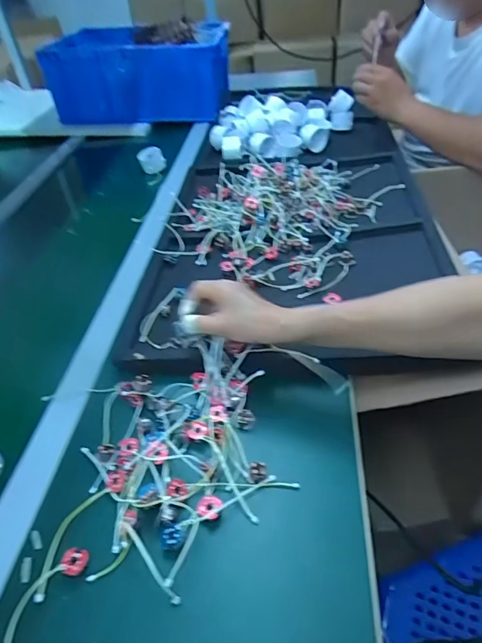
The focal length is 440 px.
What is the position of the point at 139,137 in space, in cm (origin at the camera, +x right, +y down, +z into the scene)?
(-28.5, -51.9, 123.3)

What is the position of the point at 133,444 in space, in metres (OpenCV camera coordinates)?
(-0.107, 0.122, 0.436)

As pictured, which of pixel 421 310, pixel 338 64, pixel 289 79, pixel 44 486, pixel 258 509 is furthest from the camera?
pixel 289 79

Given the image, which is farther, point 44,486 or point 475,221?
point 475,221

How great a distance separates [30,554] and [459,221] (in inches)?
38.02

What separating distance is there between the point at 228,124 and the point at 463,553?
3.064 ft

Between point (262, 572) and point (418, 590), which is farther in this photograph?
point (418, 590)

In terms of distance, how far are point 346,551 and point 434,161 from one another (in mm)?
1042

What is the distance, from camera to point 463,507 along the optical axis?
2.225 ft

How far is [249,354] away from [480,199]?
2.296 feet

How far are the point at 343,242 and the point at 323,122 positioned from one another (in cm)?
48.5

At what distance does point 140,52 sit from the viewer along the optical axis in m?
1.116

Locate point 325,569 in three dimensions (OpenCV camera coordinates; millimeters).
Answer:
(74, 218, 385)

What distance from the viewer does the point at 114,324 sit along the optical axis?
683 millimetres

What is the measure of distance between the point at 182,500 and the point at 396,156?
79.4cm

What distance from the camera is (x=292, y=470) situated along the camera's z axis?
0.450m

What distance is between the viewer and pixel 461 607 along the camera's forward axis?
22.22 inches

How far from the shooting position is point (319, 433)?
487 millimetres

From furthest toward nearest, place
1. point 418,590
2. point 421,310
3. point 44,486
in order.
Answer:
point 418,590
point 44,486
point 421,310

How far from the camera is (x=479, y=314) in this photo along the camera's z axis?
338 mm

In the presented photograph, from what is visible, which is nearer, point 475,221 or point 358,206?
point 358,206

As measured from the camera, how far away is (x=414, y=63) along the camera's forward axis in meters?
1.097

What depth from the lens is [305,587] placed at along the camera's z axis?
1.218 feet
